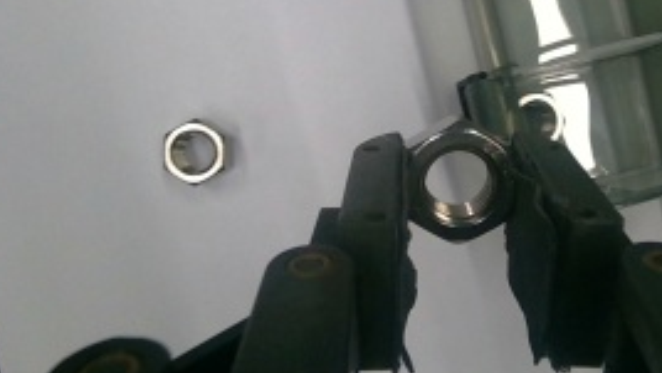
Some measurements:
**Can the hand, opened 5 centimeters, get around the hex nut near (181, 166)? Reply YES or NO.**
YES

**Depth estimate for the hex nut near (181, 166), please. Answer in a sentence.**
The hex nut near (181, 166) appears at a camera distance of 19 centimeters.

